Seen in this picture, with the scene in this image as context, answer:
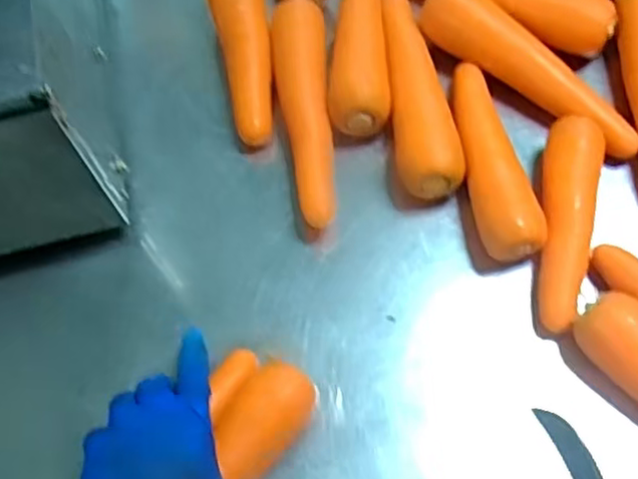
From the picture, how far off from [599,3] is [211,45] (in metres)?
0.319

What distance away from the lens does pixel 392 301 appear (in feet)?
1.598

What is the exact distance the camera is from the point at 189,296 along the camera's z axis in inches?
19.29

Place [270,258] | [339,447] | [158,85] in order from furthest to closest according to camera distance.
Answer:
1. [158,85]
2. [270,258]
3. [339,447]

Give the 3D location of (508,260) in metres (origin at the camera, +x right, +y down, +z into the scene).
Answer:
(0.131, 0.014, 0.471)

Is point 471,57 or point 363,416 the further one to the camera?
point 471,57

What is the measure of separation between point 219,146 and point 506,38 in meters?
0.242

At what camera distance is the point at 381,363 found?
1.525 feet

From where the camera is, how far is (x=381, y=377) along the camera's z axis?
18.11 inches

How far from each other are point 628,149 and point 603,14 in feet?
0.370

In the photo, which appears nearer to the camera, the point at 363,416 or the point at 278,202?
the point at 363,416

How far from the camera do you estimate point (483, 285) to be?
1.615ft

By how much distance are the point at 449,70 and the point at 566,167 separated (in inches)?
5.21

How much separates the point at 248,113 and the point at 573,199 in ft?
0.835

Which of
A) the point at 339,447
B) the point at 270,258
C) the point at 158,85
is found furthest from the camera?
the point at 158,85

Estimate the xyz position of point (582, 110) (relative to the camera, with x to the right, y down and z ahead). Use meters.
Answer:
(0.200, -0.098, 0.520)

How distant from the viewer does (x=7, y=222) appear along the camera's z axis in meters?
0.492

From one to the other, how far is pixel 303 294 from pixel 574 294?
0.187 metres

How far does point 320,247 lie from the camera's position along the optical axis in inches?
19.98

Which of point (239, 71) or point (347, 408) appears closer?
point (347, 408)

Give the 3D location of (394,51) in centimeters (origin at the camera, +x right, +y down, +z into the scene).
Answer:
(6.1, -15.1, 55.4)

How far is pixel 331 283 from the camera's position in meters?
0.494

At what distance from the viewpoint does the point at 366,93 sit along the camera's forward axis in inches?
20.58
